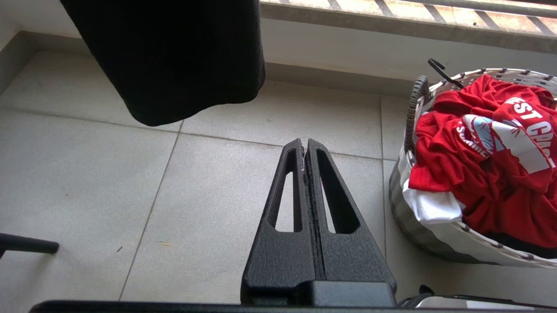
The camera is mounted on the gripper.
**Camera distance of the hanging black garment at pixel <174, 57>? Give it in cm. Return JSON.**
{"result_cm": 22.1}

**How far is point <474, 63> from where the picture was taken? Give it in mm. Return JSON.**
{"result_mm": 759}

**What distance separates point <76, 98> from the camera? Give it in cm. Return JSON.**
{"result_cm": 85.7}

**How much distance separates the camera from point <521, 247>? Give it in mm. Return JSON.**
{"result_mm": 415}

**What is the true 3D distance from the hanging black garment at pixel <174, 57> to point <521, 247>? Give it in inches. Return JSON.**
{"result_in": 20.5}

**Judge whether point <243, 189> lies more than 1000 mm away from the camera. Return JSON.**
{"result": false}

